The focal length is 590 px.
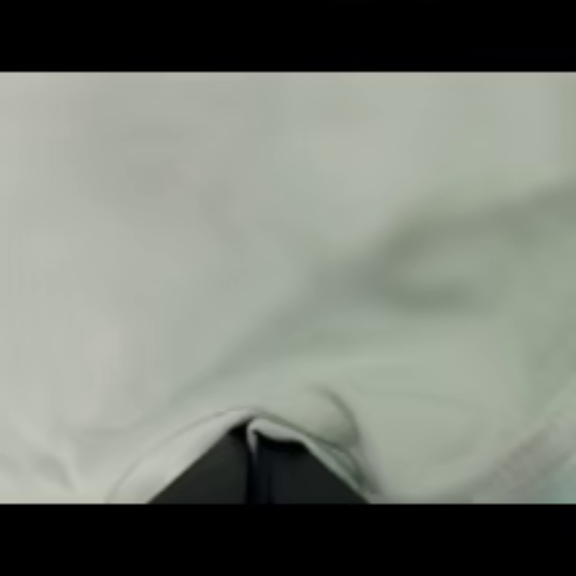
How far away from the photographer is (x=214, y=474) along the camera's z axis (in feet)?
0.482

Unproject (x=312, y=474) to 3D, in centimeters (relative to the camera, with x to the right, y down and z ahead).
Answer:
(1.6, 3.8, 14.7)

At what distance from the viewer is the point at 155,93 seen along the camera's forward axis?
212mm

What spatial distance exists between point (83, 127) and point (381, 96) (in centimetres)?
11.2

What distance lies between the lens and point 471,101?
0.172 m

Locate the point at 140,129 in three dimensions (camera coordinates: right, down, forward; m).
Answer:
(-0.040, -0.070, 0.217)

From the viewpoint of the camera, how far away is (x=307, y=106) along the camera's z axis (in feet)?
0.634

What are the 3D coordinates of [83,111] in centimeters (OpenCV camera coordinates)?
(-6.3, -7.9, 22.2)

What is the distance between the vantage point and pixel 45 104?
22.7cm

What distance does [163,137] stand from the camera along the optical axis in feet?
0.706

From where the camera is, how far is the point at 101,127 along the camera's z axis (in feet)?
0.727

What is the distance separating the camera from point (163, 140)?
21.5cm

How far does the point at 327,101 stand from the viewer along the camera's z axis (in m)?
0.190
